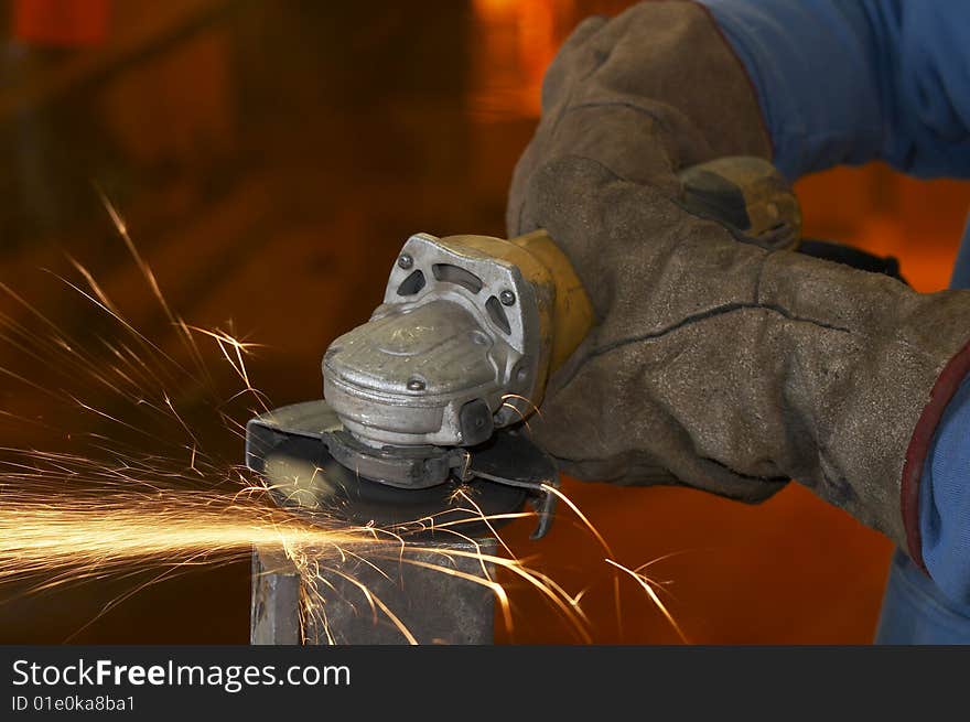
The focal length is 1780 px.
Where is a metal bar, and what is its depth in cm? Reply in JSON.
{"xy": [391, 585], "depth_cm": 73.4}
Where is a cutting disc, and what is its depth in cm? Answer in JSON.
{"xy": [378, 500], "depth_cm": 73.7}
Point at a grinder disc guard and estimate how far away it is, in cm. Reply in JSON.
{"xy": [385, 505], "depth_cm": 73.5}
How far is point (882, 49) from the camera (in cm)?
96.1
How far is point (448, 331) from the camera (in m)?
0.747
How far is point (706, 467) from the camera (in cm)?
80.1
